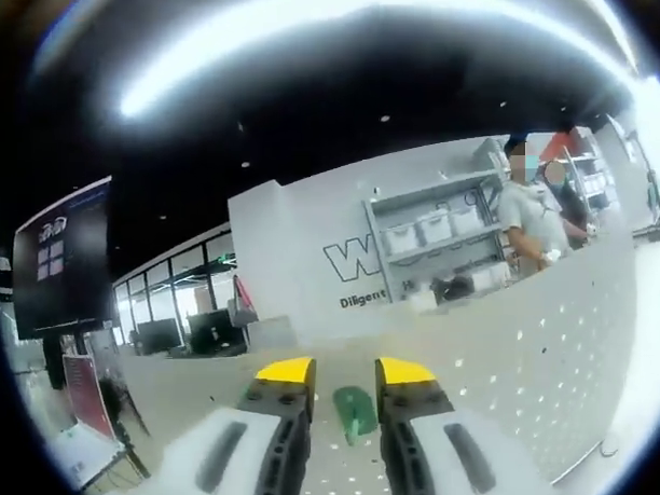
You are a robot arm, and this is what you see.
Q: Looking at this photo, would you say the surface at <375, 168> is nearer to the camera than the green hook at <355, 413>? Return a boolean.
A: false
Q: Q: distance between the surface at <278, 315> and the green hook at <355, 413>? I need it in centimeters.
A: 262.4 cm
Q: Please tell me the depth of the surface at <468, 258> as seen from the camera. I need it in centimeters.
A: 229.0 cm
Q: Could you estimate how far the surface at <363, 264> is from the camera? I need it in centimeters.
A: 263.9 cm
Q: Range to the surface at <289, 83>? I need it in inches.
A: 63.6 in
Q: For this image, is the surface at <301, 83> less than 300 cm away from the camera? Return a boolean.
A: true
